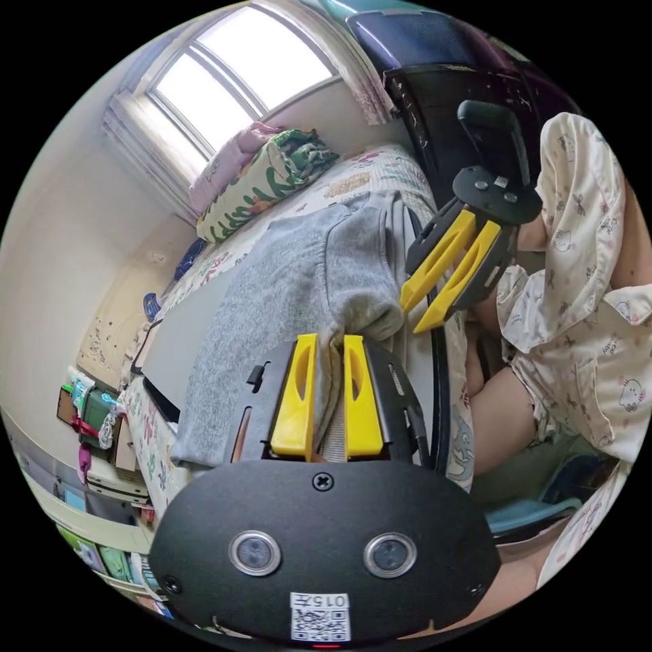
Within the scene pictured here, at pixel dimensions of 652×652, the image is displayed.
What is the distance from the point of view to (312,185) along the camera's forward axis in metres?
1.02

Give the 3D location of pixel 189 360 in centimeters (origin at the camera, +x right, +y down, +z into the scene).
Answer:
(-47.2, 9.4, 53.4)

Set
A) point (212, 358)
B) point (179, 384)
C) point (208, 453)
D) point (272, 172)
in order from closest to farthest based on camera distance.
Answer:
point (208, 453)
point (212, 358)
point (179, 384)
point (272, 172)

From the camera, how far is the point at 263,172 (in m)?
0.93

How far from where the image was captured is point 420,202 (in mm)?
474

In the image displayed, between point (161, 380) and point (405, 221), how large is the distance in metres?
1.05

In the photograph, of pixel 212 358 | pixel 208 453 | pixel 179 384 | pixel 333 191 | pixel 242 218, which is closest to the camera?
pixel 208 453

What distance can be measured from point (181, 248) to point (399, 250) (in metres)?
3.24

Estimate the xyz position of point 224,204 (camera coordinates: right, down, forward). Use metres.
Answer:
(-0.851, -1.037, 1.191)

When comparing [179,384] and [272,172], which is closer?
[179,384]

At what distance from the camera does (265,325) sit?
0.33 meters

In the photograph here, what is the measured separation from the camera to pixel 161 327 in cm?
117.5

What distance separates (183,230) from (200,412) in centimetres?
327.6

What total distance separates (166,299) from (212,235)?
42.77 inches

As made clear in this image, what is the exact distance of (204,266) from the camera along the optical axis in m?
1.30

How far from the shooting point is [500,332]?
0.51 meters

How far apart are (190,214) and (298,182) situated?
2190mm

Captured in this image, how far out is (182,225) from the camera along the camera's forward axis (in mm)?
2171

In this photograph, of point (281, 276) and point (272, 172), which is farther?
point (272, 172)

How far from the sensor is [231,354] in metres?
0.34

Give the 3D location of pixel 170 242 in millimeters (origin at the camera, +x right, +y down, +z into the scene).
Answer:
(-2392, -1357, 2055)

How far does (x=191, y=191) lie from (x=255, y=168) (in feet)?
3.34
